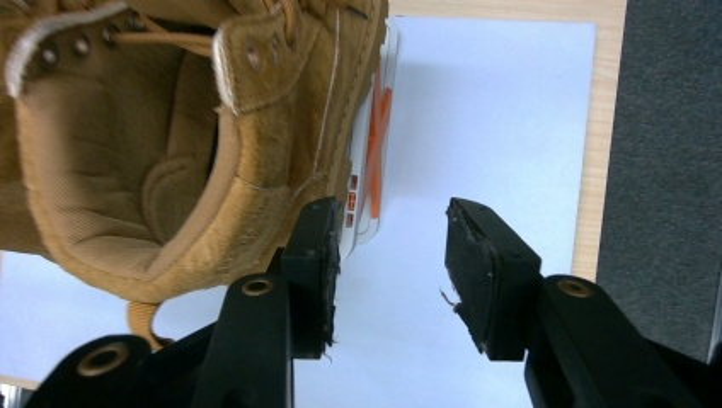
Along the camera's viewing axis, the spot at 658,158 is 0.963 m out.
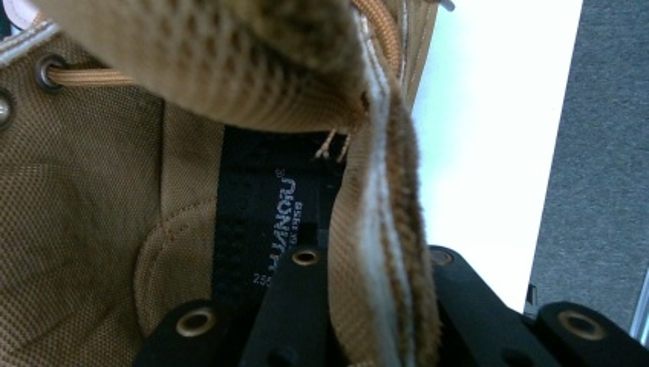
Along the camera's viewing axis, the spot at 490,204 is 0.231 m out.
